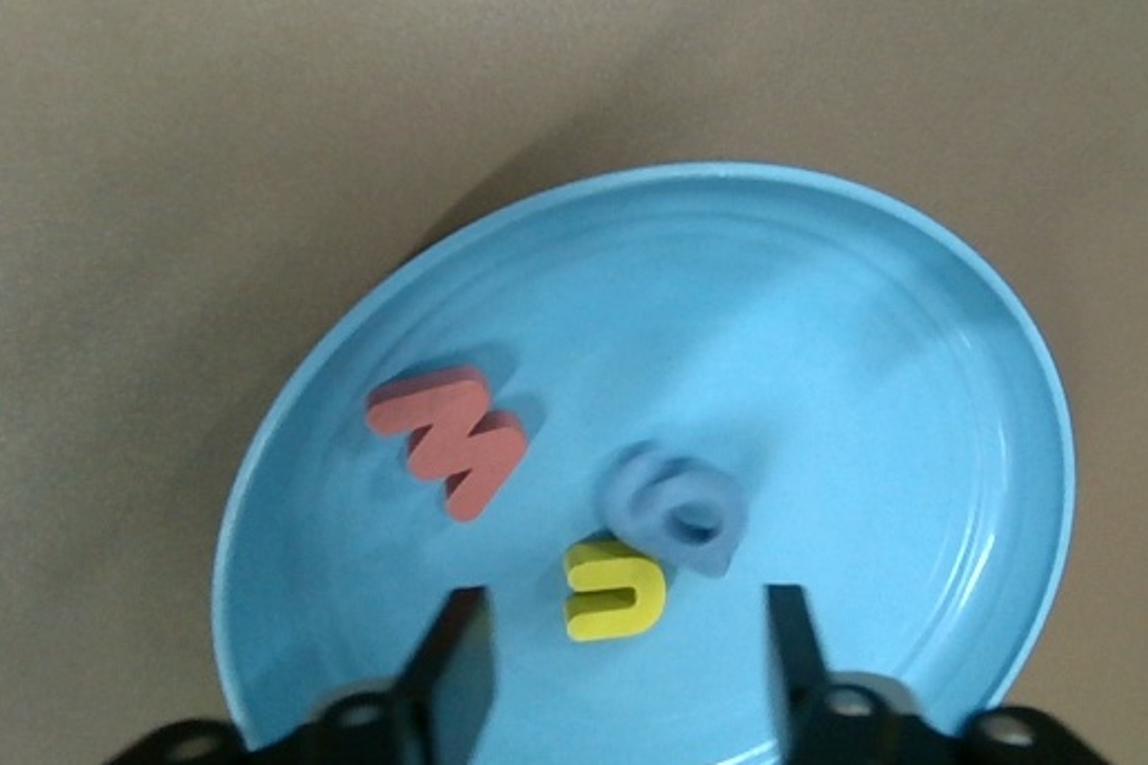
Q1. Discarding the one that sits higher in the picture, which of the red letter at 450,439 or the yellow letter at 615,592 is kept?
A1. the yellow letter

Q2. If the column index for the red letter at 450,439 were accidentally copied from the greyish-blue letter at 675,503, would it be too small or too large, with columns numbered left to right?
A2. too large

